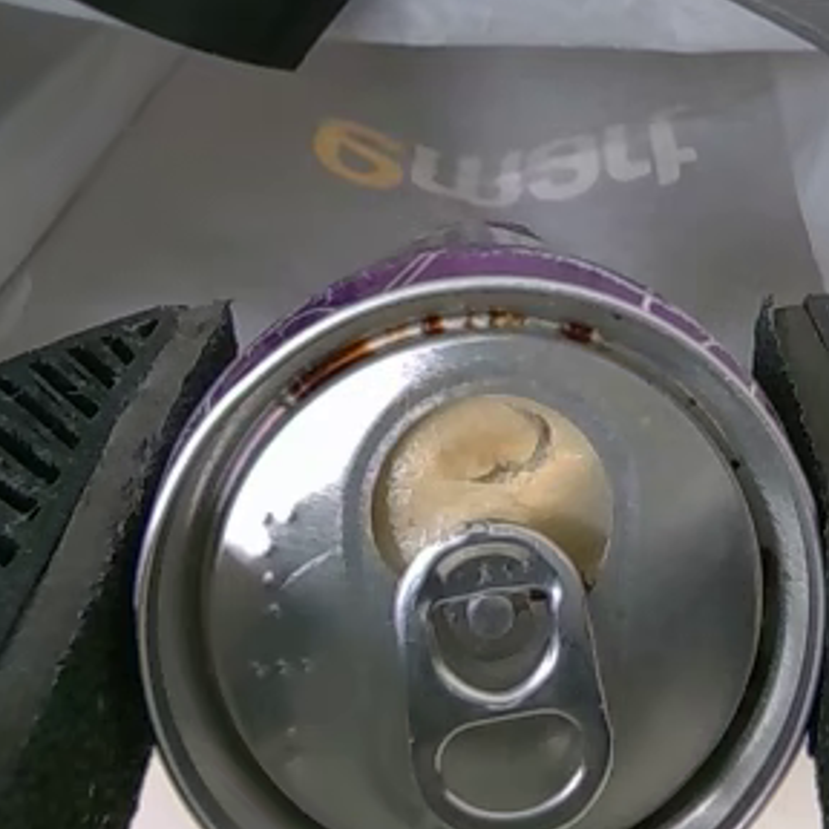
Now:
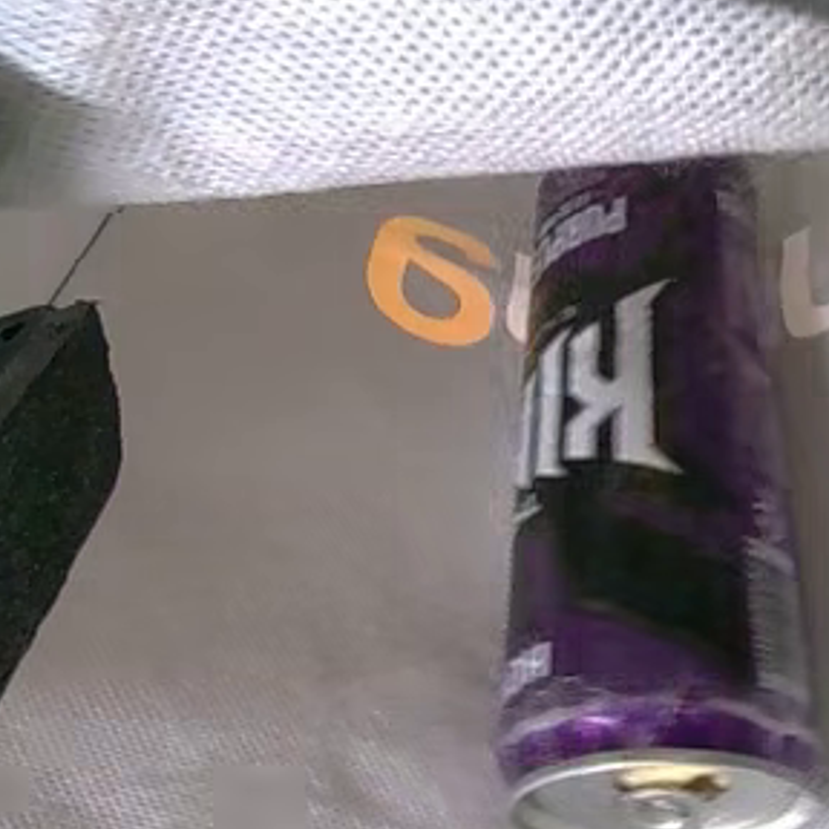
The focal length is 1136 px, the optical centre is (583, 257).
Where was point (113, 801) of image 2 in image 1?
hidden
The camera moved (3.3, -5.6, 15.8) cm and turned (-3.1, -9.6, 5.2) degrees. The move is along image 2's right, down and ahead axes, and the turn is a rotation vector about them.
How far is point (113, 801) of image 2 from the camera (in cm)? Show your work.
Same point in image 1: hidden, so can't triangulate
Depth by eye: about 18.8 cm
